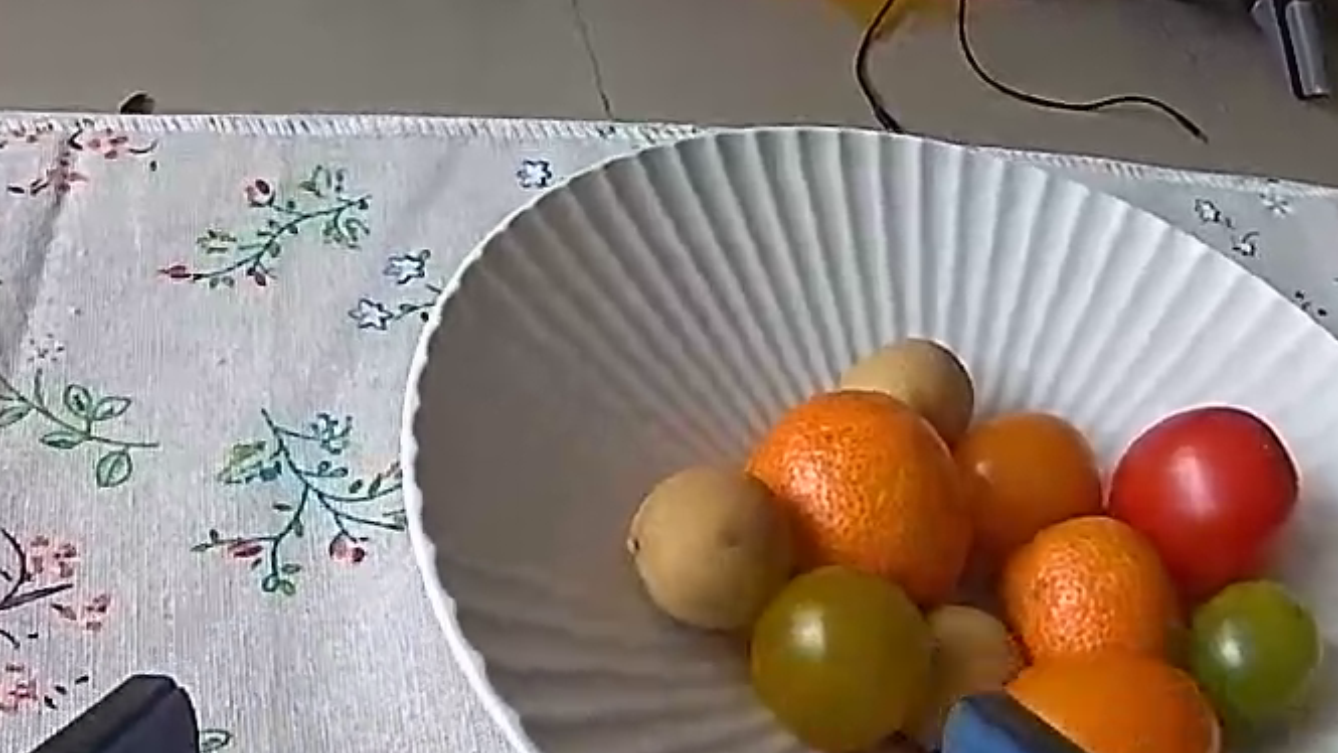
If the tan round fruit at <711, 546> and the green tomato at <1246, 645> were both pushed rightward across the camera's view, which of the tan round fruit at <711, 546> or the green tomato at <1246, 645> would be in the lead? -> The green tomato
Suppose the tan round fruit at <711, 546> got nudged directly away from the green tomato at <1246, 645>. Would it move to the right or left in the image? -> Left
